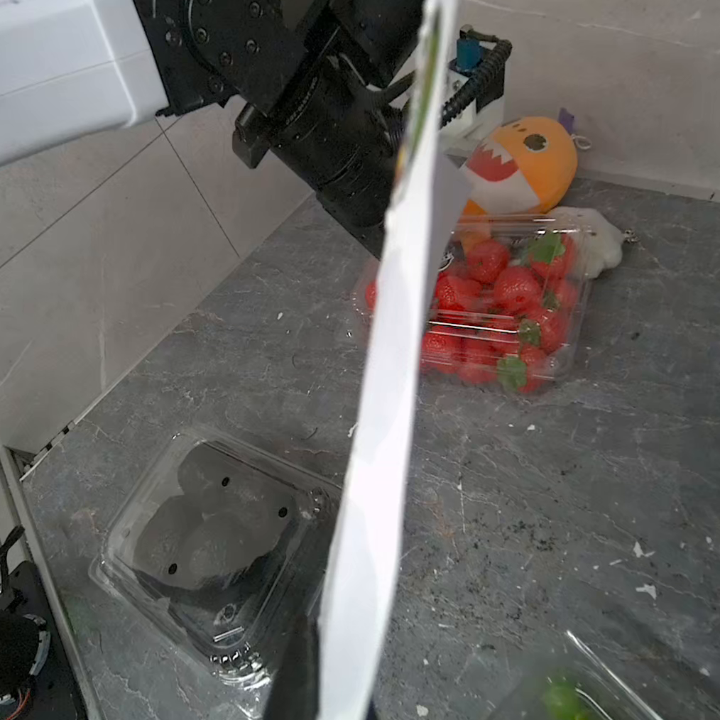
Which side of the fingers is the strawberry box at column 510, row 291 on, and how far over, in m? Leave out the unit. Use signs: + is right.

0.160

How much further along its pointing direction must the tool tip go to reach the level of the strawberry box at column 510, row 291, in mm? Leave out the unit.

347

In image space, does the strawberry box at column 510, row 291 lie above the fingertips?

yes

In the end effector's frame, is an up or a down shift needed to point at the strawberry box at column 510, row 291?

down

